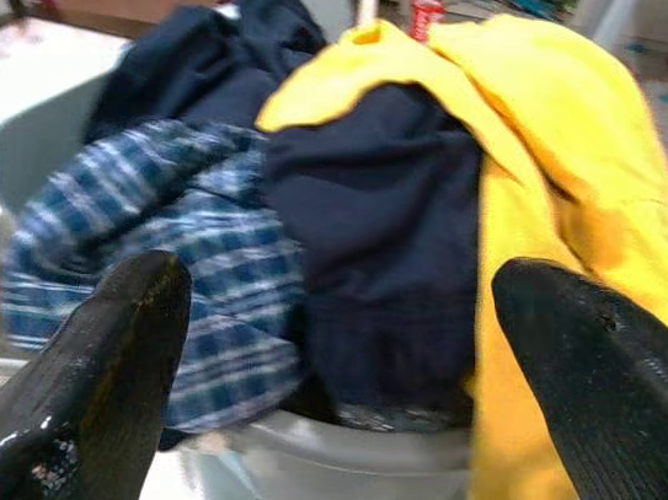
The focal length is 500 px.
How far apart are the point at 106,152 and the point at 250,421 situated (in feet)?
0.46

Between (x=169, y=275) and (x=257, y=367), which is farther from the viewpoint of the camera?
(x=257, y=367)

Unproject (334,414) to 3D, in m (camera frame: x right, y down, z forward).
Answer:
(0.000, 0.081, 0.244)

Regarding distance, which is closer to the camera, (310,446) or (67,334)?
(67,334)

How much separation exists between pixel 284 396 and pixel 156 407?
0.498 feet

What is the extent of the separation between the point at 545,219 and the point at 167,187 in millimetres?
163

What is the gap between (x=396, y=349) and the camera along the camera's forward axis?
0.690 ft

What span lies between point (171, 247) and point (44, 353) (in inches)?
5.91

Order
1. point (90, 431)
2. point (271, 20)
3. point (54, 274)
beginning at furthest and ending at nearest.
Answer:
point (271, 20), point (54, 274), point (90, 431)

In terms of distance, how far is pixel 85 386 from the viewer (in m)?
0.06

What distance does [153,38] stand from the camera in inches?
14.29

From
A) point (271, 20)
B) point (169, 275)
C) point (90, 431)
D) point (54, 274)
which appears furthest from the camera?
point (271, 20)

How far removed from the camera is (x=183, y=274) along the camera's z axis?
0.10 metres

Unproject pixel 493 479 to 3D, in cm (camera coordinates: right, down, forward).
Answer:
(7.3, 10.6, 22.9)

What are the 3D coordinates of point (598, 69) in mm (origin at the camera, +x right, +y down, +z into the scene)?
(136, -93, 260)

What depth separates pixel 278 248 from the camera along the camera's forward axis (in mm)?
214

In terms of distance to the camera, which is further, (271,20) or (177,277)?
(271,20)

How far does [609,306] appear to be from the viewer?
2.98 inches

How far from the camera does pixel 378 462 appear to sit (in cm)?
23.1

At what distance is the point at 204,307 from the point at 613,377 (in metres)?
0.16

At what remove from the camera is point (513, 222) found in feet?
0.69

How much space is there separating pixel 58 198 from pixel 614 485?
206mm

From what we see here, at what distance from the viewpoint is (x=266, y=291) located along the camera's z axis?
0.686 feet
